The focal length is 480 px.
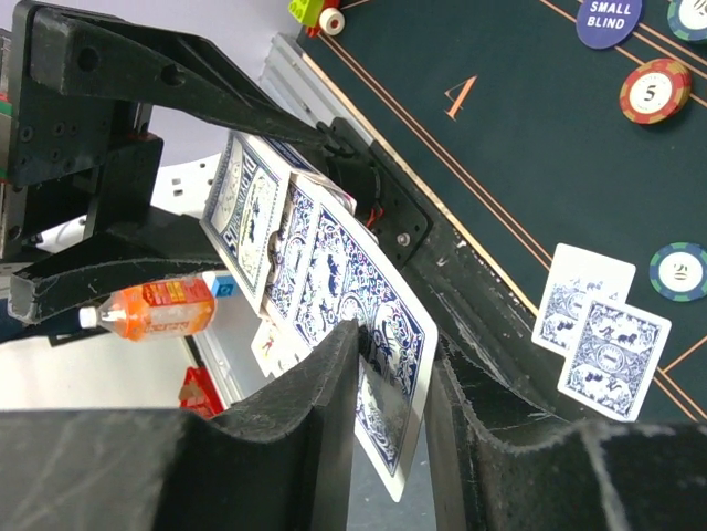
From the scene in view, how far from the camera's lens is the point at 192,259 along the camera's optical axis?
240 millimetres

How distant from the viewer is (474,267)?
1.458 feet

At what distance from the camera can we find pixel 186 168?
0.438 m

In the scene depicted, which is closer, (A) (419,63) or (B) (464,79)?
(B) (464,79)

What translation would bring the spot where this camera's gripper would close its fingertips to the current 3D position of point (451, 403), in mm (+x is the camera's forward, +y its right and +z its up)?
(-65, 6, 4)

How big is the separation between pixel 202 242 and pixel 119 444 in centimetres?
22.5

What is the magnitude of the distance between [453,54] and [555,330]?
271mm

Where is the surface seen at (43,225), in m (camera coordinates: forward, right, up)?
(0.204, -0.125, 0.016)

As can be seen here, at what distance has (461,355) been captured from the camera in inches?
4.29

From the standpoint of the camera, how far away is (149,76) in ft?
0.604

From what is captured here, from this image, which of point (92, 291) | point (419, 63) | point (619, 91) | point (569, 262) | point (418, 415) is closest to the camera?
point (418, 415)

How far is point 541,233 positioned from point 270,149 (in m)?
0.267

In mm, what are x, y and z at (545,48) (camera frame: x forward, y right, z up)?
(378, 156, 176)

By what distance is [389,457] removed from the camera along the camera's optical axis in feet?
0.443

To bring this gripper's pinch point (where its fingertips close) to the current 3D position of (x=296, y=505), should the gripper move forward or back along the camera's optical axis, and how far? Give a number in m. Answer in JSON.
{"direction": "back", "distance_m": 0.090}

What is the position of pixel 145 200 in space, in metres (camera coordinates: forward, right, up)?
(0.243, -0.101, 0.032)

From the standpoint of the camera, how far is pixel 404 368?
0.130 m

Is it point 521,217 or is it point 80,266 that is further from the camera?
point 521,217

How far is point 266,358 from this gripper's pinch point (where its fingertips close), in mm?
632

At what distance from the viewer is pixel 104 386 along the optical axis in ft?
8.196

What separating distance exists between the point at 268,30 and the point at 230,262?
21.70 inches

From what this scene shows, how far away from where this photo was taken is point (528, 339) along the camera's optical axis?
0.404 m

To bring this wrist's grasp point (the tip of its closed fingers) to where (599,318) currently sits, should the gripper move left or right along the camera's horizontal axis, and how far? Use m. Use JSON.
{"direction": "right", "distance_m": 0.179}

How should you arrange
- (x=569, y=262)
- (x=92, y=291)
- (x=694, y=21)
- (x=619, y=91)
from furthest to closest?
(x=569, y=262), (x=619, y=91), (x=694, y=21), (x=92, y=291)

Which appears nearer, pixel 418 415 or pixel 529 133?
pixel 418 415

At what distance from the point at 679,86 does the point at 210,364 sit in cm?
84.5

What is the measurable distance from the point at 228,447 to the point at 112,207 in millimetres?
213
